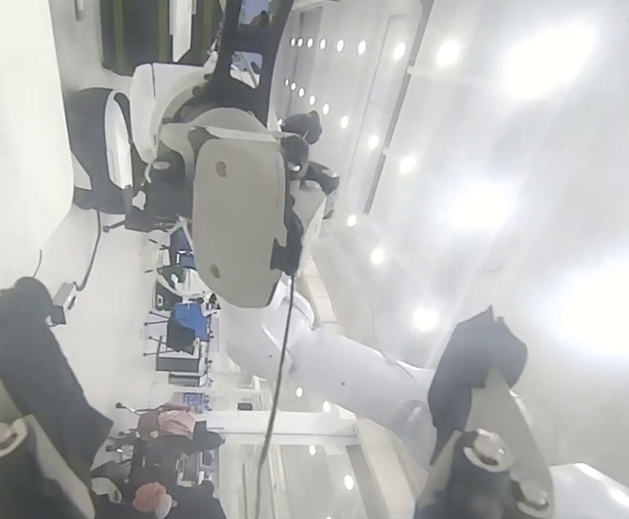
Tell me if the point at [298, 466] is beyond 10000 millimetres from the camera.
No.
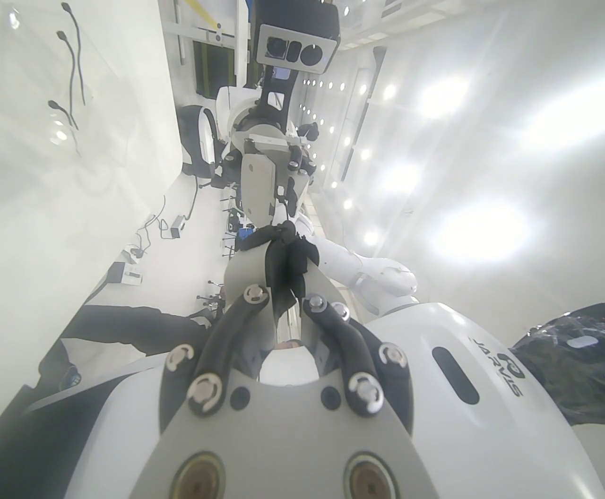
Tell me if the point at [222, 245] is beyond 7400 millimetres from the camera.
No.
